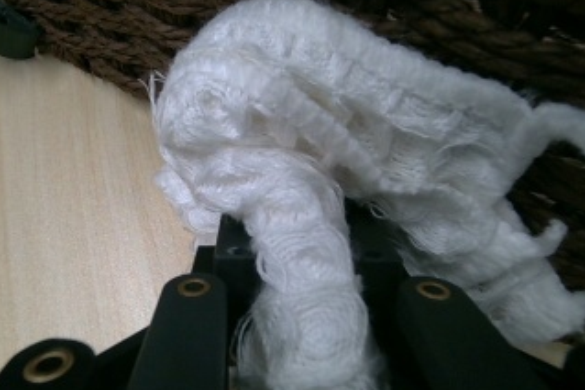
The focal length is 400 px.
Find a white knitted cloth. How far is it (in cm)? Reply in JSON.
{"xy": [309, 116], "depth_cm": 7.7}
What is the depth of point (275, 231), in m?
0.078
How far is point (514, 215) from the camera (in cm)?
8.0
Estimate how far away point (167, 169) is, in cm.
10.4
